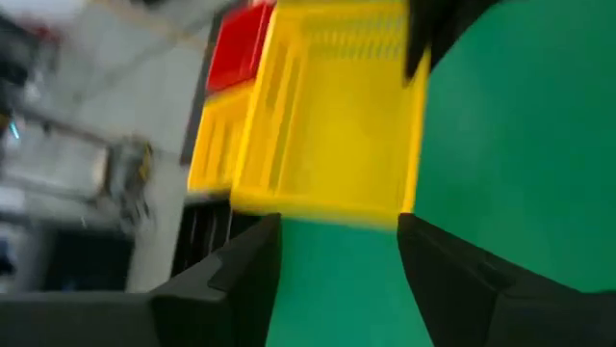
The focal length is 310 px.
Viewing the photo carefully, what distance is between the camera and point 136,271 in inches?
84.62

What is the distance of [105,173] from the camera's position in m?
2.803

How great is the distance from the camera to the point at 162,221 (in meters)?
2.167

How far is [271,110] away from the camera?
0.875ft

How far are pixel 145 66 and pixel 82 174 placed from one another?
4.088 ft

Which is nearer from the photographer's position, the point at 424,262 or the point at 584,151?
the point at 424,262

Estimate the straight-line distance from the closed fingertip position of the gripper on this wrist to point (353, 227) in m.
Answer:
0.259

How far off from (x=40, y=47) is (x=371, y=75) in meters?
5.255

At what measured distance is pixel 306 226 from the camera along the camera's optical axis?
40.1cm

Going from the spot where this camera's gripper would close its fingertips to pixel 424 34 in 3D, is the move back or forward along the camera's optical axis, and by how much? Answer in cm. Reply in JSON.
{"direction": "forward", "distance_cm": 7.8}

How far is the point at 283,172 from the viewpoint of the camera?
26.5cm

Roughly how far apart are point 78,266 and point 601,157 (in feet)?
8.430

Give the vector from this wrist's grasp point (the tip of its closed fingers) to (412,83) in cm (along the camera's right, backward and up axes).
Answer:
(5.9, -10.1, 8.2)

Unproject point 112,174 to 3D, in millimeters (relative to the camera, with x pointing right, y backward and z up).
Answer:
(-1785, -2782, 14)

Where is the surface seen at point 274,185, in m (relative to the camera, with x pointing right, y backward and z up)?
(-0.029, -0.257, -0.007)

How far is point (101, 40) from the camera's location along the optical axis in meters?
4.201

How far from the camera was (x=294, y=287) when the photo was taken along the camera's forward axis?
1.252ft

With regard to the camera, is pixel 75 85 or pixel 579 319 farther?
pixel 75 85

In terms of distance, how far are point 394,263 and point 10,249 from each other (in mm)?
2905

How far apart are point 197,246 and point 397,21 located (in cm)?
39.9

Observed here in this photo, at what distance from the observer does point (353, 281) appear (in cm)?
34.1

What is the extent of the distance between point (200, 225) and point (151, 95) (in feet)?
9.358

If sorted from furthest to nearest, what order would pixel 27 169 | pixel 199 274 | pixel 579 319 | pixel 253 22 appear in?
1. pixel 27 169
2. pixel 253 22
3. pixel 199 274
4. pixel 579 319

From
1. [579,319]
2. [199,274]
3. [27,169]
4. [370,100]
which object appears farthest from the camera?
[27,169]

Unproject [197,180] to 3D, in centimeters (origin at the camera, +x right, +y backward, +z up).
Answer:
(-17.5, -48.3, -0.7)

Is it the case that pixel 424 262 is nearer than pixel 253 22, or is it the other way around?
pixel 424 262

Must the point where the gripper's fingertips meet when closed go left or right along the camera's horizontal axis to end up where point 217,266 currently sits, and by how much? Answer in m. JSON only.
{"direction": "left", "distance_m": 0.031}
